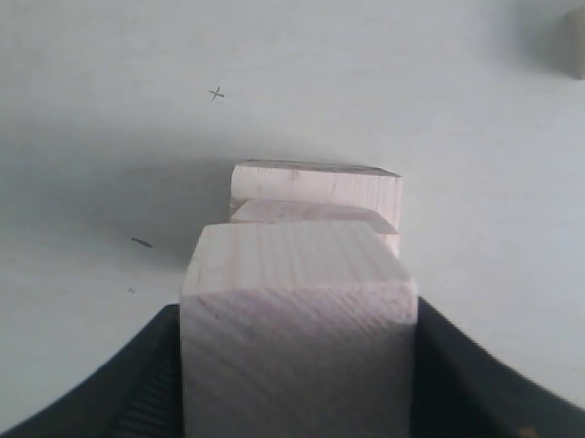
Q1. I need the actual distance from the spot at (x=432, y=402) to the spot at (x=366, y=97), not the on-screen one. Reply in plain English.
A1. That's roughly 9 inches.

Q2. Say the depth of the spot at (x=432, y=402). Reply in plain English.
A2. Around 4 inches.

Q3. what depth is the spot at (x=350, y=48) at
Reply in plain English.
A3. It's 11 inches away.

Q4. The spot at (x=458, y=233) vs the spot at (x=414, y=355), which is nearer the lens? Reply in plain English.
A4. The spot at (x=414, y=355) is the nearer one.

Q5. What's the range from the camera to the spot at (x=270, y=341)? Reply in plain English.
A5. It's about 4 inches away.

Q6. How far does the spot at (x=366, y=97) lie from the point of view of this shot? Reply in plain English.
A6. Around 12 inches.

